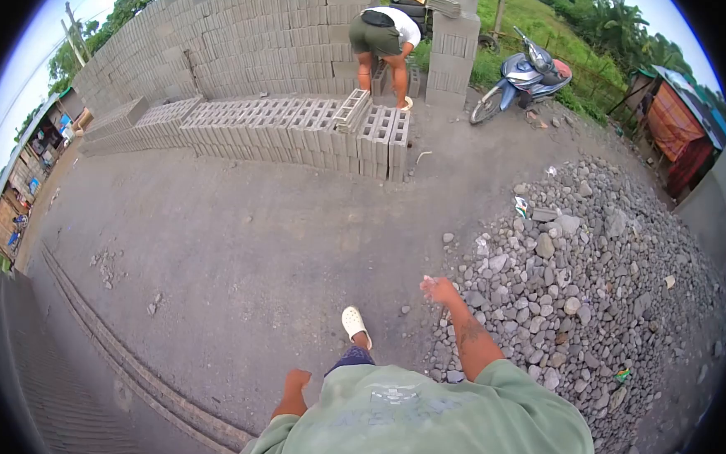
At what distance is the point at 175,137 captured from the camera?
211.5cm

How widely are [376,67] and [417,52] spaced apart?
3.762 feet

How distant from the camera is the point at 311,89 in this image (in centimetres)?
248.5

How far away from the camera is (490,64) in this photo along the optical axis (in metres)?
2.652

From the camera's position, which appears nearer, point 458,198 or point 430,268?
point 430,268

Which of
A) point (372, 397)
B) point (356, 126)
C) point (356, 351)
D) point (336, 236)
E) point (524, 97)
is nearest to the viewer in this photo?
point (372, 397)

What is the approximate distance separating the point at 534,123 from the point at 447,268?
2089mm

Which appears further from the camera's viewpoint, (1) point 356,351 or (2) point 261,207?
(2) point 261,207

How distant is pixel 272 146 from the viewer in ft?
5.898

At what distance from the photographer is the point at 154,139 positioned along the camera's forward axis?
7.202 feet

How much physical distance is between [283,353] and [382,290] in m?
0.684

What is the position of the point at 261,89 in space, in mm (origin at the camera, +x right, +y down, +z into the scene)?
(-1211, -1670, 2581)

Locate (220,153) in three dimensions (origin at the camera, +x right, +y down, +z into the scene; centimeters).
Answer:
(-131.6, -69.6, 202.4)

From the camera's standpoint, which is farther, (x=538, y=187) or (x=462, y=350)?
(x=538, y=187)

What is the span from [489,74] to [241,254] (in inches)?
130.60

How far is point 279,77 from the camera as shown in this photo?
7.920ft

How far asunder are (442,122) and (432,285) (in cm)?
199.1

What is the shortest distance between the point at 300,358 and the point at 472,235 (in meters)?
1.321

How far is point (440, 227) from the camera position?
1.628 meters

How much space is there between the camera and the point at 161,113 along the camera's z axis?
1.995 metres

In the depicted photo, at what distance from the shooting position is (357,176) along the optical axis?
183.2 cm

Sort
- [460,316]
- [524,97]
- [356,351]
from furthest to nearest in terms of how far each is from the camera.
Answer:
[524,97] → [356,351] → [460,316]

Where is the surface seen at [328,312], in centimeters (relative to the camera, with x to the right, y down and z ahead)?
(-19.7, 48.5, 138.1)
